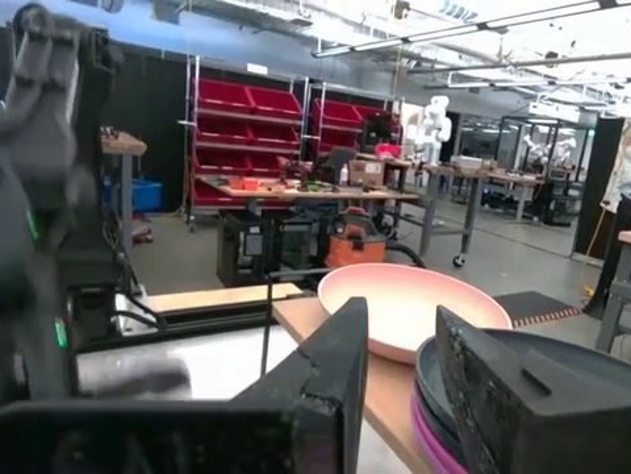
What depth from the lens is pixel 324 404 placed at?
0.186 feet

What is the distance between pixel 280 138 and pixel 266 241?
171.1 centimetres

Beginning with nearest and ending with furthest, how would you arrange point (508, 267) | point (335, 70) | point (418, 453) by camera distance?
1. point (418, 453)
2. point (508, 267)
3. point (335, 70)

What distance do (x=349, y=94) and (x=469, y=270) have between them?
2.485m

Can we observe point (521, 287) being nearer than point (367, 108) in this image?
Yes

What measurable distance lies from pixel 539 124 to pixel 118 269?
5.938 meters

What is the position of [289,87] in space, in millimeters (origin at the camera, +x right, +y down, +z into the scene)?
(-263, -1595, 4592)

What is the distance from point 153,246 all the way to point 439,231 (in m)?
2.482

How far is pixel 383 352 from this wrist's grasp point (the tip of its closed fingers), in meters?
0.266

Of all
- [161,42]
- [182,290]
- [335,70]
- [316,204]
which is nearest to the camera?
[182,290]

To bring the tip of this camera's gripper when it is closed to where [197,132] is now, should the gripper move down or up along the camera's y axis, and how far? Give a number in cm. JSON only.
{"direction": "up", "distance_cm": 97.5}

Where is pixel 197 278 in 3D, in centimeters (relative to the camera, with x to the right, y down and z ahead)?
(-82.7, 29.5, 310.8)

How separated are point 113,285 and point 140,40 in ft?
15.642

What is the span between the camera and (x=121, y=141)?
8.205 ft

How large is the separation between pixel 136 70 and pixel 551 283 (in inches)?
166.71

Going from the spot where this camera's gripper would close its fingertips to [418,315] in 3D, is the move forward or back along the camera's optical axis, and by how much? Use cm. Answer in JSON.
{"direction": "forward", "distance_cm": 32.6}

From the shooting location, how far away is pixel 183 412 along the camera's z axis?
0.037 m

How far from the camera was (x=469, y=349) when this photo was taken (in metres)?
0.076

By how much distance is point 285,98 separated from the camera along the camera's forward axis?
436.4cm

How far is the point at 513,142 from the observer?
5.490m

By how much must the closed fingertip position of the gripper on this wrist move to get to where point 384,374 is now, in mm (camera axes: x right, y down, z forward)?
(37, 94, 237)

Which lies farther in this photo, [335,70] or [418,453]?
[335,70]

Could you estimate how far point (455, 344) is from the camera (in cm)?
8.4

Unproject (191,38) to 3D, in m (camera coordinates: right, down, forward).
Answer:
(-1.348, -2.168, 4.787)

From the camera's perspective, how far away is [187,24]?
4760 millimetres

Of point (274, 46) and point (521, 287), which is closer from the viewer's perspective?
point (521, 287)

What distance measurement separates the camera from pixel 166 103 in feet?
13.450
